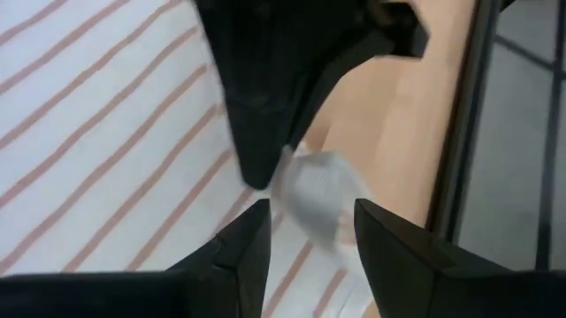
Along the approach vector, what's the offset from the TCP to the cloth at 122,189? Report lengths in cm.
Answer: 9.4 cm
Tell me whether the cloth at 122,189 is left or right of the end effector.
Answer: Left
